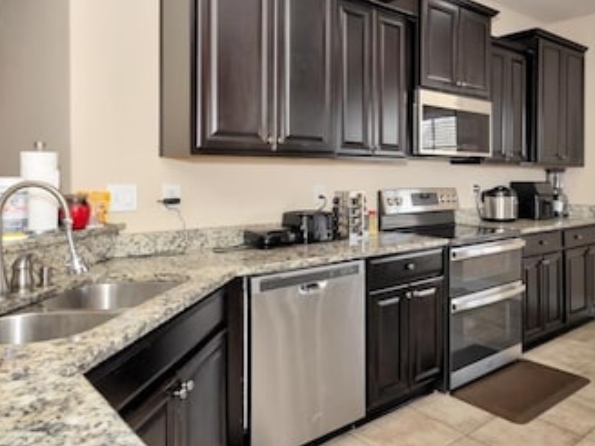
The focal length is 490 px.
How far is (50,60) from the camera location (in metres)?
2.65

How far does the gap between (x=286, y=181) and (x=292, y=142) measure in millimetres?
512

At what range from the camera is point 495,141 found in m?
3.50

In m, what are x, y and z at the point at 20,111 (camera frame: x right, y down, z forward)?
(-1.65, -0.71, 3.36)

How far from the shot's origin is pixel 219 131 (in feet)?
7.49

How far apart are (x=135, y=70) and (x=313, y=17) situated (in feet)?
2.93

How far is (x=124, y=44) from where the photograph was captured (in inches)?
94.9

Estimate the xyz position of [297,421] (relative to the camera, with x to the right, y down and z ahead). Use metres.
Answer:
(0.03, 0.87, 2.32)

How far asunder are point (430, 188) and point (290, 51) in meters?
1.69

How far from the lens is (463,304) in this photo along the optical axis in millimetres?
2827

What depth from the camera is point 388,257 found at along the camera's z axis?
2.52 metres

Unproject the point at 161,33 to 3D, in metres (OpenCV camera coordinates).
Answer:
(-0.64, -0.93, 2.47)

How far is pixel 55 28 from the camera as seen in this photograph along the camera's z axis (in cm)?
254

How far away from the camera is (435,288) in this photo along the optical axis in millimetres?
2723

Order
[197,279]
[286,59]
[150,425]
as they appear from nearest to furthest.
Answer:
[150,425] < [197,279] < [286,59]

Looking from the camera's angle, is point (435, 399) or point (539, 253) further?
point (539, 253)

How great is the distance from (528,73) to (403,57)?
151 cm

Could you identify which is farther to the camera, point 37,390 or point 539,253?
point 539,253

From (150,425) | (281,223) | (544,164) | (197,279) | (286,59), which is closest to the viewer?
(150,425)

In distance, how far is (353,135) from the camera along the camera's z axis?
2791 millimetres

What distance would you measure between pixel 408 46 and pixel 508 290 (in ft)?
5.70

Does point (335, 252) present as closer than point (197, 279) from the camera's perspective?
No

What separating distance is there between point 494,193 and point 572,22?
201 cm
